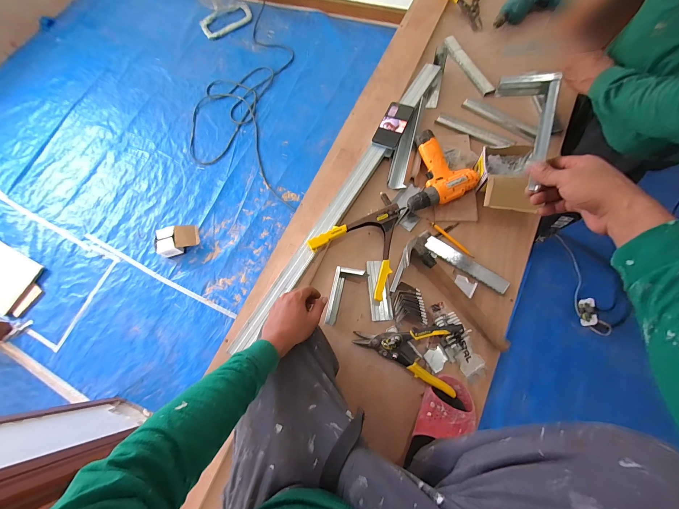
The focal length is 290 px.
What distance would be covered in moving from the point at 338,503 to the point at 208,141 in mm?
2008

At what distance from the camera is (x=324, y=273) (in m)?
0.740

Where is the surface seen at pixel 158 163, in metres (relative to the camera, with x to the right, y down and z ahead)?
(-1.156, -0.583, 1.834)

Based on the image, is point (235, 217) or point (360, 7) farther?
point (360, 7)

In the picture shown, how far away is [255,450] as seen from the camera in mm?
457

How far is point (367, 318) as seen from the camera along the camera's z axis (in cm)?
69.9

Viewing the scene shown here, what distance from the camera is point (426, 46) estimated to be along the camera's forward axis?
95.6cm

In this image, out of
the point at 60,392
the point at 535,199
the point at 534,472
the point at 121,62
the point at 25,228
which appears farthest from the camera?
the point at 121,62

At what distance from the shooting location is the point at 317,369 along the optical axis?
485 millimetres

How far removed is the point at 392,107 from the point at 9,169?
8.260 ft

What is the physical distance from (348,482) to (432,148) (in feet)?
2.396

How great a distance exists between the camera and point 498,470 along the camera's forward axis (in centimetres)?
27.5

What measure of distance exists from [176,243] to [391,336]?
4.390 ft

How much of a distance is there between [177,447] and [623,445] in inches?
15.91

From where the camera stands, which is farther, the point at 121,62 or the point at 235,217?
the point at 121,62

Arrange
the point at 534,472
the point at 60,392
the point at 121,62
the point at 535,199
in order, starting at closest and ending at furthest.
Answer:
the point at 534,472, the point at 535,199, the point at 60,392, the point at 121,62

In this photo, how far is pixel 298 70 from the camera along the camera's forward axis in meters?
1.938

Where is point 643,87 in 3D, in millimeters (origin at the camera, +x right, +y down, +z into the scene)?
(583, -320, 550)

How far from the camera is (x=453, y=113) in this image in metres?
0.870

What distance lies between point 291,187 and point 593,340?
1620 mm

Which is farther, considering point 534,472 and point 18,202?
point 18,202

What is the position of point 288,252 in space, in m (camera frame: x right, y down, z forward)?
(-0.135, -0.004, 0.756)

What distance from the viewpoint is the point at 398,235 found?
76.4cm
